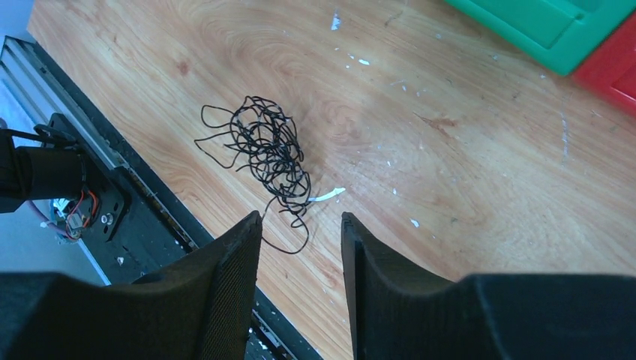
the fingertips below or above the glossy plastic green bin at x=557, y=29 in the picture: Below
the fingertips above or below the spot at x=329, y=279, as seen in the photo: Above
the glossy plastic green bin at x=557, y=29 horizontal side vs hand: Right
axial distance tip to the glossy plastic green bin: 0.075 m
